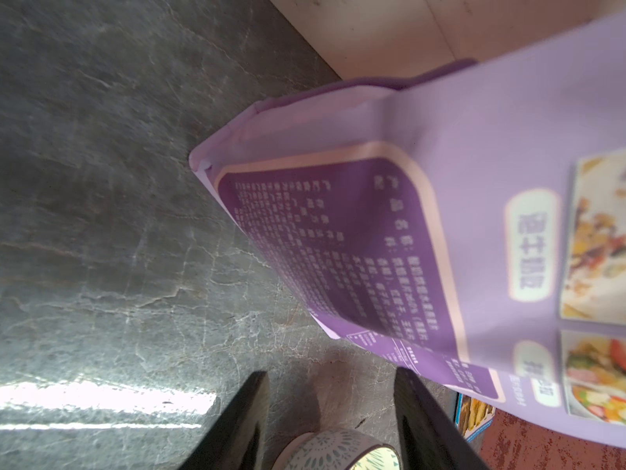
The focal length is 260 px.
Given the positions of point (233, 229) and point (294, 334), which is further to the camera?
point (294, 334)

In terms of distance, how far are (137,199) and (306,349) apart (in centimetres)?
14.6

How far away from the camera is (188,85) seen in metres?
0.133

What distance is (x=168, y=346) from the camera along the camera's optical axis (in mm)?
146

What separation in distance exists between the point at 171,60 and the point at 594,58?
0.494ft

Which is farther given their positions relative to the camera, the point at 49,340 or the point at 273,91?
the point at 273,91

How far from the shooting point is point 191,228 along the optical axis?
144 mm

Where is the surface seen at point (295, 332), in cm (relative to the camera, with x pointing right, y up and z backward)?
(-1.2, -6.7, -19.6)

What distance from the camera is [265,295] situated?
0.578ft

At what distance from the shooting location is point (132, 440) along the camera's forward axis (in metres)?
0.143

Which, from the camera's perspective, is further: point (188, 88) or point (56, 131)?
point (188, 88)

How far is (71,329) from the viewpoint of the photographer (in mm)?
122

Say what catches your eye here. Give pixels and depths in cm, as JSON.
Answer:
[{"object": "breakfast bowl", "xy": [324, 449], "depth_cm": 17.4}]

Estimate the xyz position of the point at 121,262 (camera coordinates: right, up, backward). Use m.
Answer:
(-0.088, -0.012, -0.129)

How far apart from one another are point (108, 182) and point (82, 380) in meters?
0.084

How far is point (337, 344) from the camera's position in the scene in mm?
226

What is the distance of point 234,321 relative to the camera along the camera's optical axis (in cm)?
16.6

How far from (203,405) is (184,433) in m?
0.016
